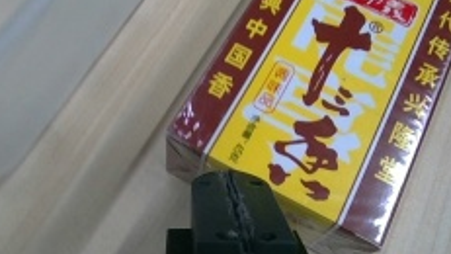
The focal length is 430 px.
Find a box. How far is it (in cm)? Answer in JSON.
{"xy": [311, 94], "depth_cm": 11.2}
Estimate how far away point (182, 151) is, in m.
0.103
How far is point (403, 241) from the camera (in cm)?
12.5
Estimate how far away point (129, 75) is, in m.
0.139
